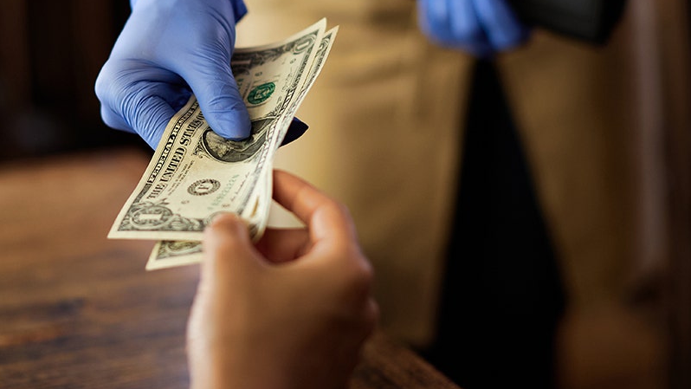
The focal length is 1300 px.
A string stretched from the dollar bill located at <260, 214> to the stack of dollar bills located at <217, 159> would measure 0.082 metres.
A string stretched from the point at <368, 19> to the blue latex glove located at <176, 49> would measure 0.398 metres.
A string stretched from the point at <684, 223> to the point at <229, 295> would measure 0.625 metres.
